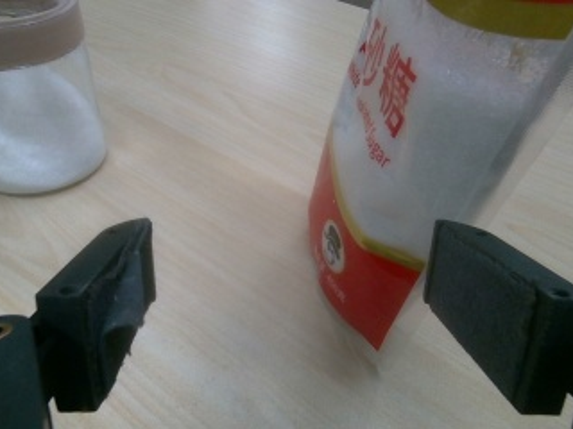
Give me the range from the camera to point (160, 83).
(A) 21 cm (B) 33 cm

B

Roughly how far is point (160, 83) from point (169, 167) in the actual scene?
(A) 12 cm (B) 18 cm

A

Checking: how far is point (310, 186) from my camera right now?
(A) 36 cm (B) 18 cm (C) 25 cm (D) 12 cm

C

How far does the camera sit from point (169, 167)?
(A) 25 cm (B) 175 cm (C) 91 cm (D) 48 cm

A

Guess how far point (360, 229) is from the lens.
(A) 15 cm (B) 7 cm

A

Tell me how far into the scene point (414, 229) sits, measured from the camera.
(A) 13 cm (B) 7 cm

A

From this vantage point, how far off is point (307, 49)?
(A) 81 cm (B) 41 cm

B

